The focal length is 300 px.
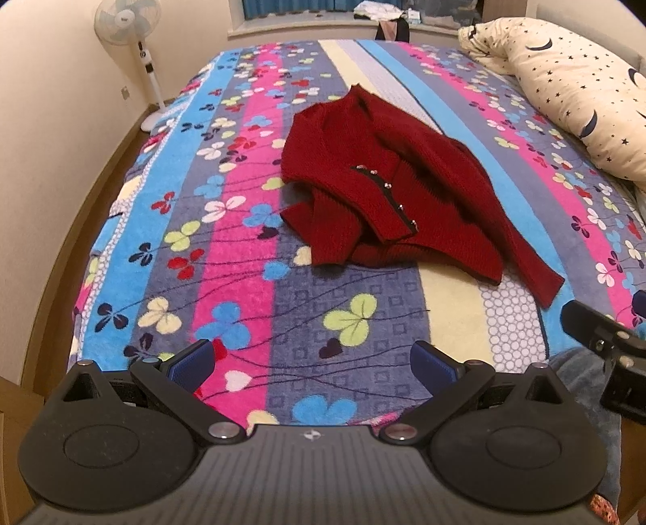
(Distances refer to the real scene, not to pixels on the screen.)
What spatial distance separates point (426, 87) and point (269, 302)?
3.134ft

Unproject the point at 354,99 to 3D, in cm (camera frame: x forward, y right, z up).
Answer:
(71.3, 10.7, 45.8)

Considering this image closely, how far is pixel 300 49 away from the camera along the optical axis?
118.6 centimetres

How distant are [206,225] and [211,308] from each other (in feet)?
0.553

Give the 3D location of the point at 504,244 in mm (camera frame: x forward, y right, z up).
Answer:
(403, 296, 39)

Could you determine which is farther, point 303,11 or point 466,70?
point 303,11

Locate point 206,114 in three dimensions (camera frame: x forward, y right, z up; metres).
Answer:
(0.780, -0.325, 0.469)

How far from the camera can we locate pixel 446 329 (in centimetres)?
37.7

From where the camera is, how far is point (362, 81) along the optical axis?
2.922 feet

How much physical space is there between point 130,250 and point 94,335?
0.560ft

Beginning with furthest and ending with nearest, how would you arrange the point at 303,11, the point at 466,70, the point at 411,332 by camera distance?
the point at 303,11
the point at 466,70
the point at 411,332

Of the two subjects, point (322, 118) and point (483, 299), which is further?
point (322, 118)

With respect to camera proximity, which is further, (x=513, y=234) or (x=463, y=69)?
(x=463, y=69)

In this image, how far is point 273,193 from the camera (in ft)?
1.784

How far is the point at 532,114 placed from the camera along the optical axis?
2.701 ft

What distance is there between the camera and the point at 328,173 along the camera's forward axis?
469 millimetres

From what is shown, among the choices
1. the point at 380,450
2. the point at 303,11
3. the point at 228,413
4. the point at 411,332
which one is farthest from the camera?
the point at 303,11

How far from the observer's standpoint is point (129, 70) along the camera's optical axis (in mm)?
1457

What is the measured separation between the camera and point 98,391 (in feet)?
0.213

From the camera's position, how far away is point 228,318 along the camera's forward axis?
40.0 centimetres

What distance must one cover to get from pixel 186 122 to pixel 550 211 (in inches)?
38.62

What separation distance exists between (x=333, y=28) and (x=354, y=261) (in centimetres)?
204.0

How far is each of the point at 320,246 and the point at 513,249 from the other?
0.300 m
